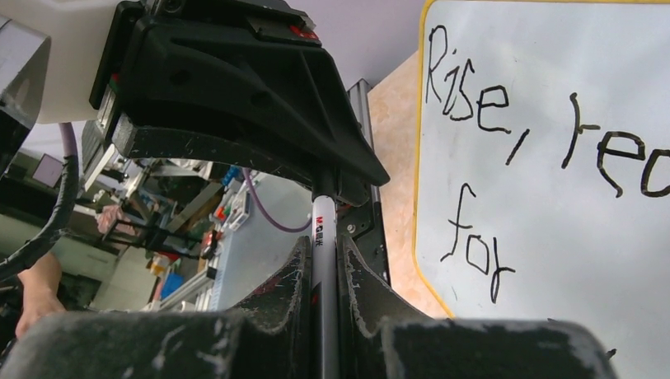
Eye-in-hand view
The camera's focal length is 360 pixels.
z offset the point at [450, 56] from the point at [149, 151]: 0.11 m.
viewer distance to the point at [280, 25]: 0.17 m.
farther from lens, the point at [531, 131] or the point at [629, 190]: The point at [531, 131].
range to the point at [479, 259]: 0.28 m.
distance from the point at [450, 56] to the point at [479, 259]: 0.16 m.
